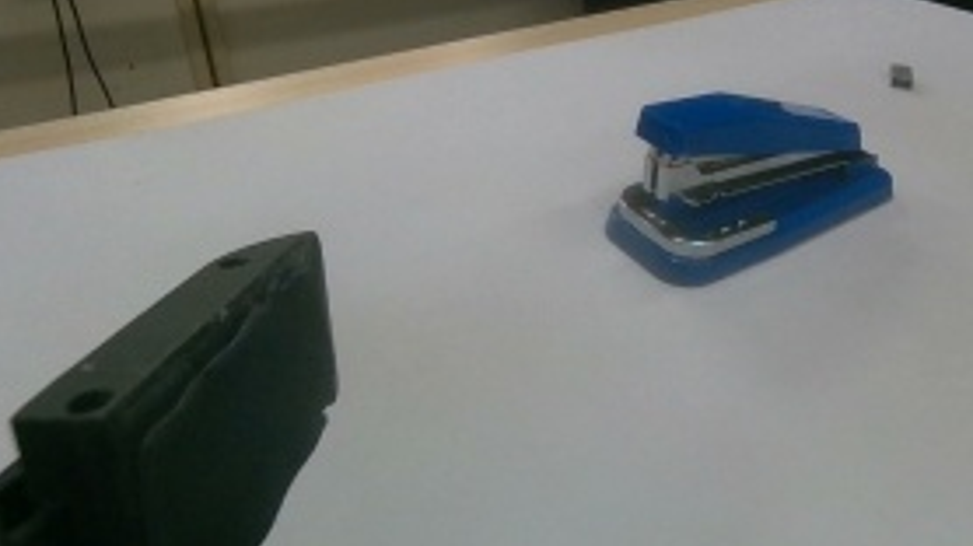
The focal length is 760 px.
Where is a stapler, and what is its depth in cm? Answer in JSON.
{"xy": [757, 169], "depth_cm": 31.6}
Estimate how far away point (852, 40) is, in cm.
56.4
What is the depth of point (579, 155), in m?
0.38
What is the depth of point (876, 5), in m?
0.65
